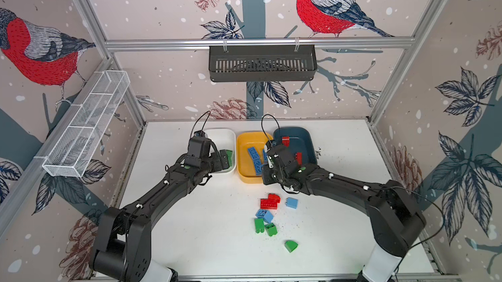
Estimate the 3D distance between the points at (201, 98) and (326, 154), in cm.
64.7
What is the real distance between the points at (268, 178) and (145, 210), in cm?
44.1
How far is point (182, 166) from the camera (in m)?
0.659
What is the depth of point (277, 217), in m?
0.906
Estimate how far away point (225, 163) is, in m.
0.825
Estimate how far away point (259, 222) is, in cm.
87.1
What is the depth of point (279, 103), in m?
1.218
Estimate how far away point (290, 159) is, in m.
0.711
